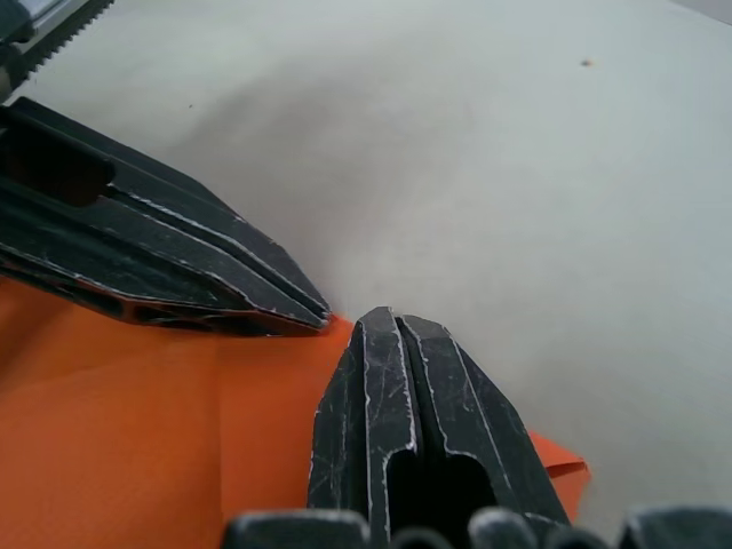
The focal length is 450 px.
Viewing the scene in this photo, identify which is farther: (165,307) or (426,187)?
(426,187)

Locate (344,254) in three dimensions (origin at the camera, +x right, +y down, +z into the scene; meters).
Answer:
(-0.006, -0.004, 0.118)

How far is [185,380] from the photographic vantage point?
96 mm

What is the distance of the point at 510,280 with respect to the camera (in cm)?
11.0

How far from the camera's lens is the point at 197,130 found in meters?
0.143

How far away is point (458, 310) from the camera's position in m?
0.107

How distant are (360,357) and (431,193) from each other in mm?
65

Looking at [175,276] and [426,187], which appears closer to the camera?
[175,276]

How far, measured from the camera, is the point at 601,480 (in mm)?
84

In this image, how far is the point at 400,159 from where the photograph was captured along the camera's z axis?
0.133 metres

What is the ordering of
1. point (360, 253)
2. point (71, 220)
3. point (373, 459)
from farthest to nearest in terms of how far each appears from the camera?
1. point (360, 253)
2. point (71, 220)
3. point (373, 459)

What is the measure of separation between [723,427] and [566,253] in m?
0.048

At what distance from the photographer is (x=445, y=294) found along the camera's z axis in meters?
0.110

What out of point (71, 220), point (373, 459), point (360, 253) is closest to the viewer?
point (373, 459)

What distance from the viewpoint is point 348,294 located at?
112 millimetres

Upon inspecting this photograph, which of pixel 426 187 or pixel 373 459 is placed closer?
pixel 373 459

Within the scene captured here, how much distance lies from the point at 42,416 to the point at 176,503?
3.5 cm

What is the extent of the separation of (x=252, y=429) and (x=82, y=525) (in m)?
0.034

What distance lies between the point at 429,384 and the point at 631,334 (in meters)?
0.059

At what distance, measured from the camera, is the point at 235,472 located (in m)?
0.086

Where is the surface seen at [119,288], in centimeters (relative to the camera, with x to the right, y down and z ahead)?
(-4.7, 0.3, 8.5)

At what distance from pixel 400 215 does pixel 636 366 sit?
67mm

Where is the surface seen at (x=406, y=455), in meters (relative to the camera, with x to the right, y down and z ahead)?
(0.005, 0.024, 0.058)
